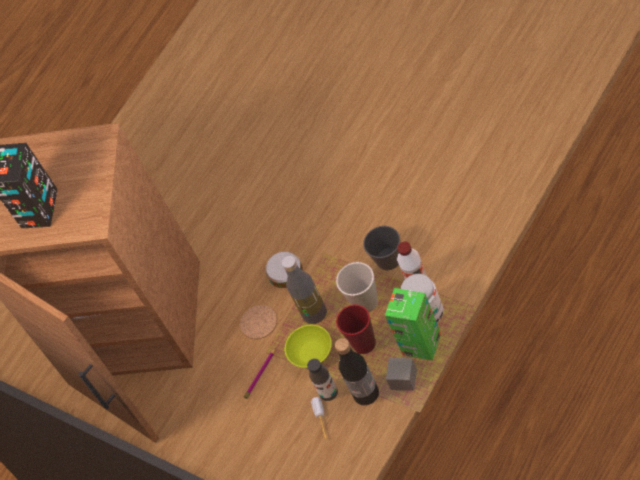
Give me the range from the camera to point (315,407). No need to be exact.
13 ft

How far off is the bottle at (304,292) from the box at (413,324)? No need to be exact.
1 ft

Let me know the depth of point (59,242). No need to be exact.
12 ft

